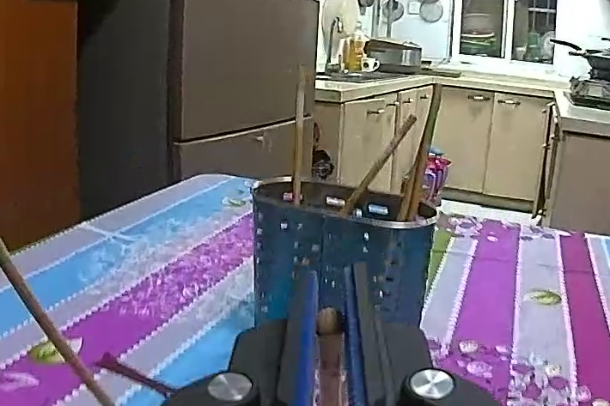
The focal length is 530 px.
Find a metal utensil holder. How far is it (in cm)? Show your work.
Pixel: (311, 234)
Opposite edges: (254, 249), (430, 254)
Size in the image = √((430 − 254)² + (254 − 249)²) = 176 px
True size ≈ 13.9 cm
Distance = focal length × true size / size in the image = 530 × 13.9 / 176 = 41.9 cm
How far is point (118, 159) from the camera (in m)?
1.189
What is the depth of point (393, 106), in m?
2.509
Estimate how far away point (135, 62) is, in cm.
111.5
